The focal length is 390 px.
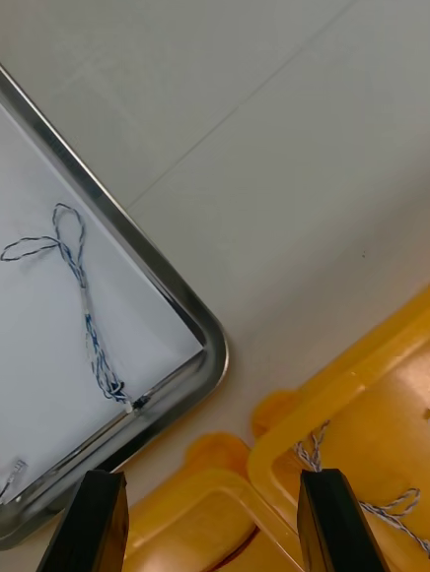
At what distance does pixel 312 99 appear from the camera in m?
0.274

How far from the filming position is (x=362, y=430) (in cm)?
29.7

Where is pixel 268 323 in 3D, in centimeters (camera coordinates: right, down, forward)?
(4.0, 2.8, 29.3)

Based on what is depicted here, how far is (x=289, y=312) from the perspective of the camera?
11.50 inches

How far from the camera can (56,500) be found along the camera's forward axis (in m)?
0.276

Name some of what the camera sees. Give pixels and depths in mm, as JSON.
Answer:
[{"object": "metal tray", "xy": [188, 317], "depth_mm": 286}]

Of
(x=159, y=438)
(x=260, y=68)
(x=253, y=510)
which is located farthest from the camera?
(x=159, y=438)

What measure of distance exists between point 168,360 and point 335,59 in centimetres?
24.6

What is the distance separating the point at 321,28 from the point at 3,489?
1.388 feet

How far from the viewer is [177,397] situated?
0.893ft

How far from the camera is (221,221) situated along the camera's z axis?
28.6 centimetres

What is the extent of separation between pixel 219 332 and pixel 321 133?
15.8 cm

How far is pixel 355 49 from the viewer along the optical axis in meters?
0.270

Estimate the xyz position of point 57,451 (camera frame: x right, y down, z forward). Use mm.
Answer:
(-125, 132, 304)

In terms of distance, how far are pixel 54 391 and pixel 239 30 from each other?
0.974 feet

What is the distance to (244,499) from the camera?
0.776 feet

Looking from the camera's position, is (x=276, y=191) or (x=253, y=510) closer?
(x=253, y=510)

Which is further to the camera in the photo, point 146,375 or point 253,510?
point 146,375
